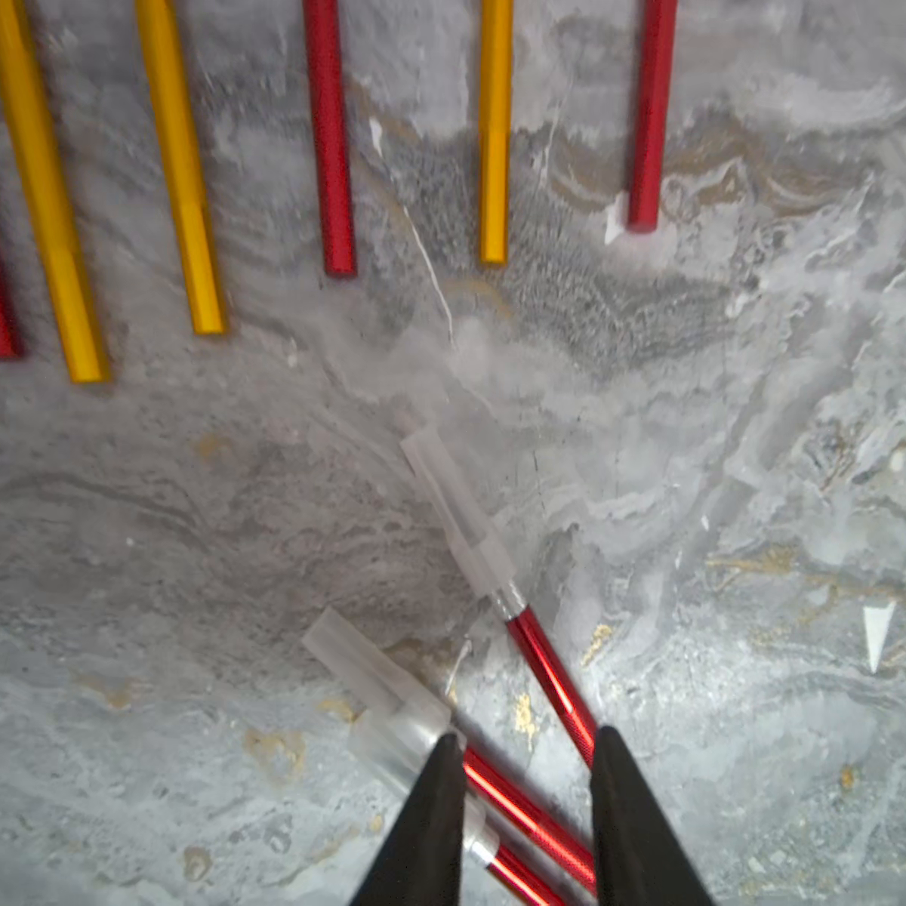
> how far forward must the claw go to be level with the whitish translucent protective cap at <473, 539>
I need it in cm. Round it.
5 centimetres
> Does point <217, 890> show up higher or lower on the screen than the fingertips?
lower
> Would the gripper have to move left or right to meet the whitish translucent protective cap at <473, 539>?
left
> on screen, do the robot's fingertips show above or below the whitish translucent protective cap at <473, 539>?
below
